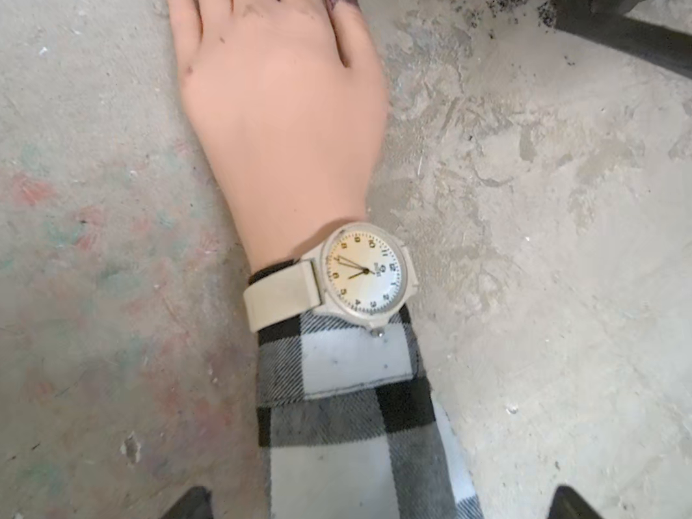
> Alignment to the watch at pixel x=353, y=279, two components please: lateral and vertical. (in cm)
1.0 cm left and 2.1 cm up
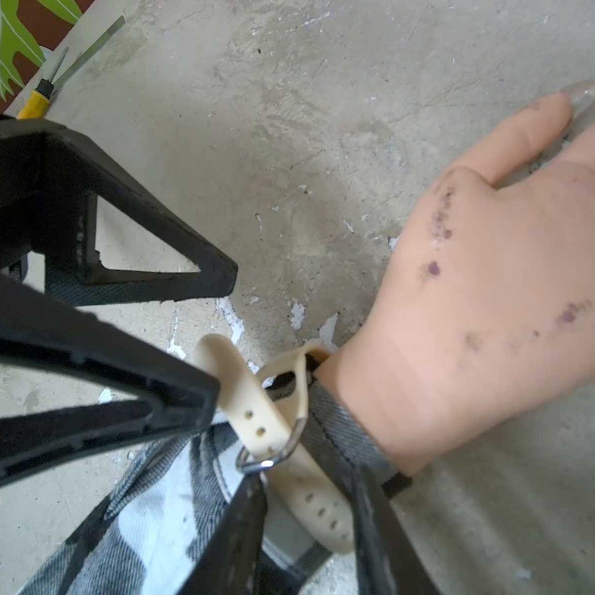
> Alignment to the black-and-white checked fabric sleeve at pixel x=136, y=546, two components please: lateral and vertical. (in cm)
5.4 cm left and 2.6 cm down
